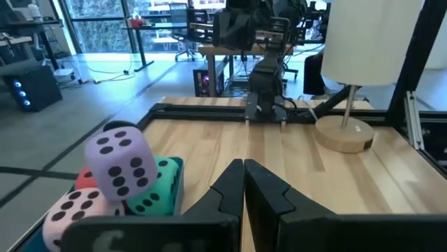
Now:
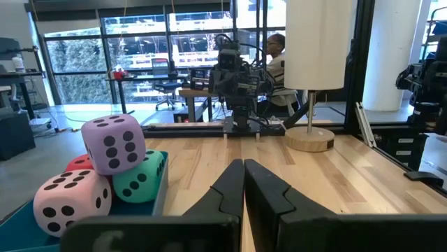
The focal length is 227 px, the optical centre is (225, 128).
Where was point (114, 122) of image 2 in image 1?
[120, 146]
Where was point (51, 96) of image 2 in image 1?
[72, 44]
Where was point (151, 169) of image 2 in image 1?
[164, 187]
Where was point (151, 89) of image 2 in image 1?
[171, 35]
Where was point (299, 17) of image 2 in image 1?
out of view
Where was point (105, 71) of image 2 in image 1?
[122, 17]
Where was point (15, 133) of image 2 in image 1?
[43, 85]
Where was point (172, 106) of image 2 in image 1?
[192, 56]
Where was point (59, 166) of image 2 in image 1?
[84, 121]
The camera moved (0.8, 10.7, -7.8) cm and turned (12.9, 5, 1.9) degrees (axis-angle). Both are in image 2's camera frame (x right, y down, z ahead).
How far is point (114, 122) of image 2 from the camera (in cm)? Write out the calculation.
Same point in image 1: (120, 146)
Lens distortion: small
With the camera's turn undone = (120, 146) rotated by (-12.9, -5, -1.9) degrees = (91, 206)
Shift in y = 206 − 122 = 84 px
Pixels from centre = 206 − 128 = 78 px
Depth = (focal length × move down − pixels from centre × move ahead) / shift = (227 × 10.7 − 78 × (-7.8)) / 84 = (2428.9 − (-608.4)) / 84 = 3037.3 / 84 = 36.2 cm
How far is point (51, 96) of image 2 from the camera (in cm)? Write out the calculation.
Same point in image 1: (72, 44)
Lens distortion: small
With the camera's turn undone = (72, 44) rotated by (-12.9, -5, -1.9) degrees = (49, 100)
Shift in y = 100 − 96 = 4 px, too small to triangulate
Estimated depth ≈ 479.6 cm
